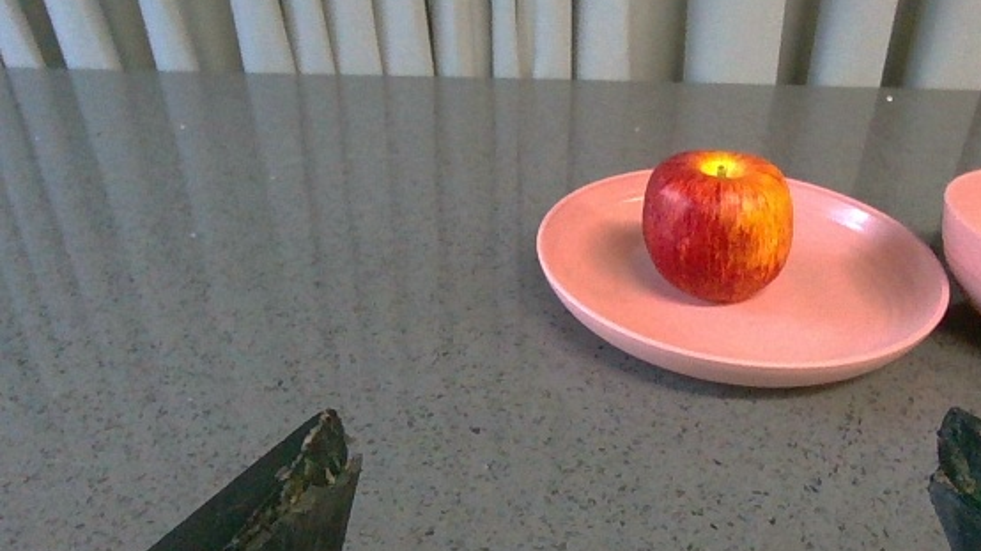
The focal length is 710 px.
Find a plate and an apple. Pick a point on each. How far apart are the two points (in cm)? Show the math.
Plate: pixel (852, 312), depth ~ 33.5 cm
Apple: pixel (719, 225), depth ~ 31.0 cm
Gap in the image plane ~ 7.9 cm
Depth gap = 33.5 - 31.0 = 2.5 cm
Straight-line distance = sqrt(gap in the image plane**2 + depth gap**2) = sqrt(7.9**2 + 2.5**2) = 8.3 cm
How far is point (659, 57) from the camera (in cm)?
74.5
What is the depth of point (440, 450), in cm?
26.0
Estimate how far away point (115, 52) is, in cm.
73.3
